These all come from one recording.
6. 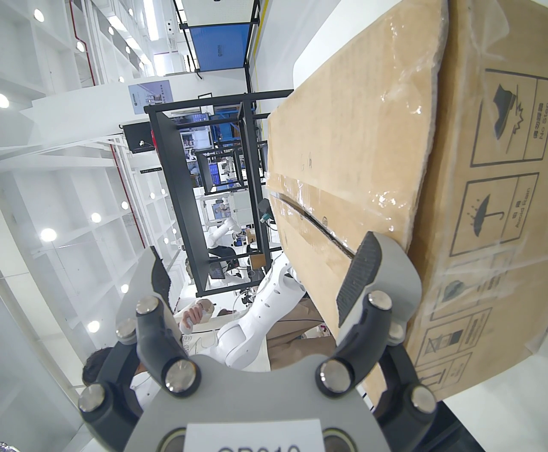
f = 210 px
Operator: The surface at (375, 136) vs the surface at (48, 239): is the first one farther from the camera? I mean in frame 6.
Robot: no
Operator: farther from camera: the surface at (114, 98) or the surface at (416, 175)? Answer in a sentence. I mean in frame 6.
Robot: The surface at (114, 98), it's more distant.
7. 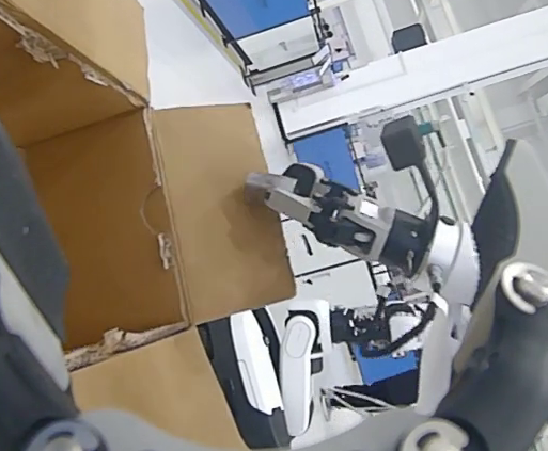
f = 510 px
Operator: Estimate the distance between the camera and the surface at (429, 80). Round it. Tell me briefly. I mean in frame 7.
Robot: Around 18 feet.
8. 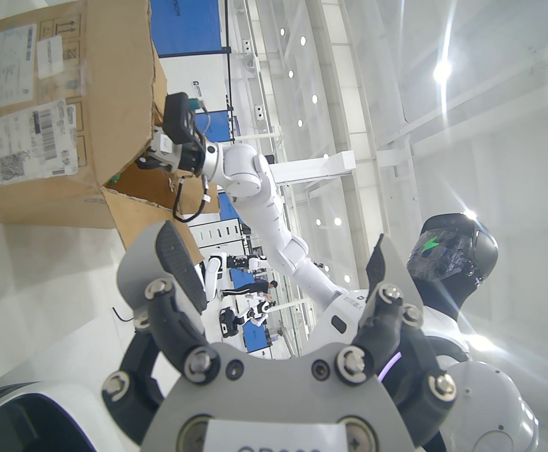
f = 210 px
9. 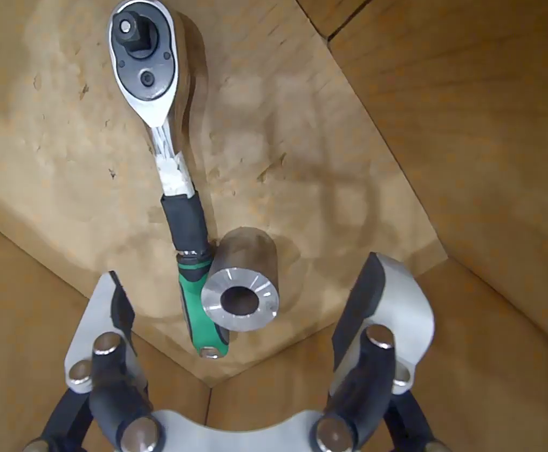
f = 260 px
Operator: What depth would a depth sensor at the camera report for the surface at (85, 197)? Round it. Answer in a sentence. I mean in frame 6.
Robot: That's 13 feet.
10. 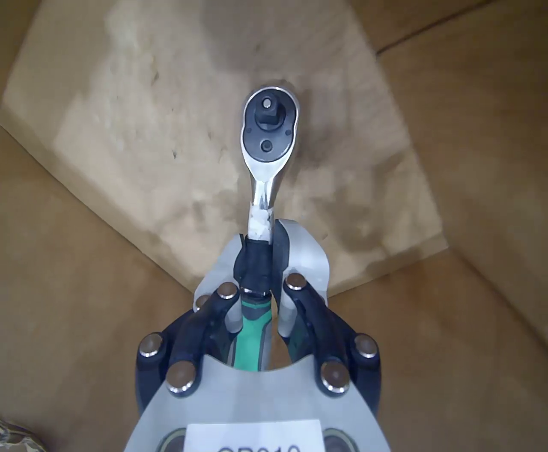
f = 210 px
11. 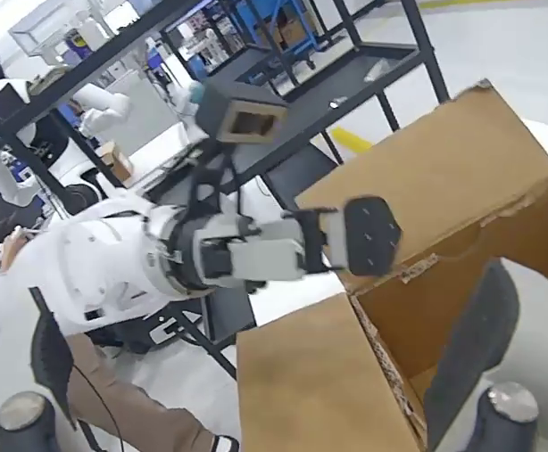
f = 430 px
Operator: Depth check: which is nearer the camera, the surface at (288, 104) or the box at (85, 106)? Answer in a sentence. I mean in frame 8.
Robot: It's the box at (85, 106).
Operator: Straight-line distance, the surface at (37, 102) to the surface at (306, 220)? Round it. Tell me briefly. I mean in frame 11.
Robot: About 2 feet, straight-line.
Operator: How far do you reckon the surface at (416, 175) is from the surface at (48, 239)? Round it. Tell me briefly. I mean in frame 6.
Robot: ~15 feet
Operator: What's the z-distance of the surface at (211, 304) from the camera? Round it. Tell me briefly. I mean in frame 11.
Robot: Roughly 4 feet from the viewpoint.
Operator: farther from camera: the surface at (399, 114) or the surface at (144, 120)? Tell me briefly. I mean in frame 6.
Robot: The surface at (144, 120), by depth.
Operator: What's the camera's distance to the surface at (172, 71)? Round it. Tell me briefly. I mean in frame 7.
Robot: Roughly 11 feet.
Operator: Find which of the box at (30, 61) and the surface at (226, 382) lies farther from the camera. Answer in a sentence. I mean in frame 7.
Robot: The farther one is the surface at (226, 382).
